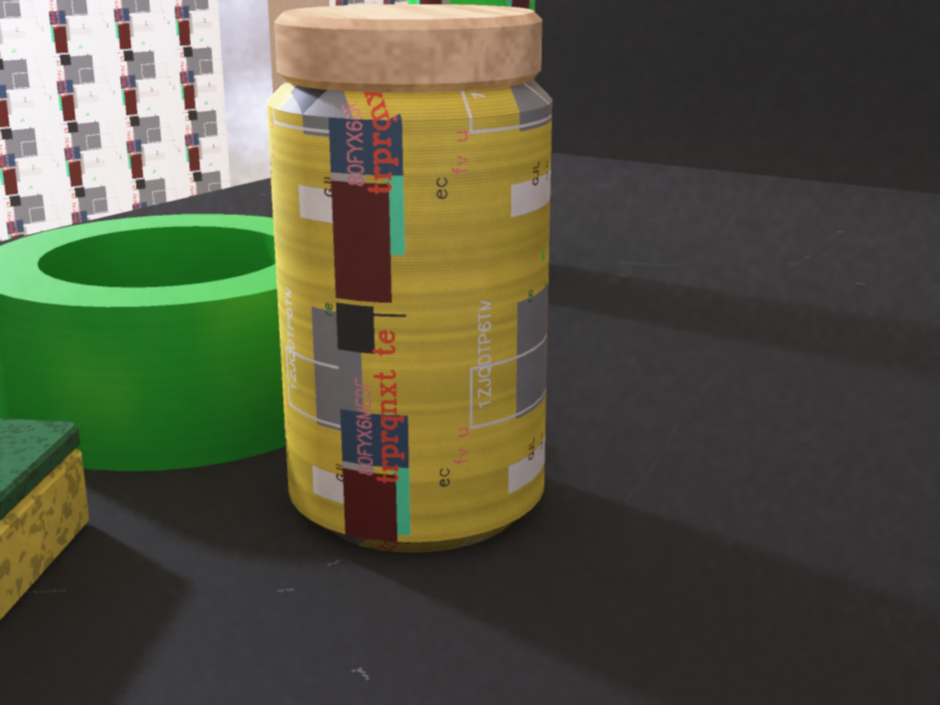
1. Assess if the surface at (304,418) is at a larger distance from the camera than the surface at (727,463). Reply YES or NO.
NO
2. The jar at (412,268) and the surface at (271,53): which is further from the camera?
the surface at (271,53)
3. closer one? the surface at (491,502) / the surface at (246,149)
the surface at (491,502)
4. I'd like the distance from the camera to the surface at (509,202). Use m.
0.265m
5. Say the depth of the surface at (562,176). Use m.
0.744m
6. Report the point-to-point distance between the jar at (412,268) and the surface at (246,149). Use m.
2.034m
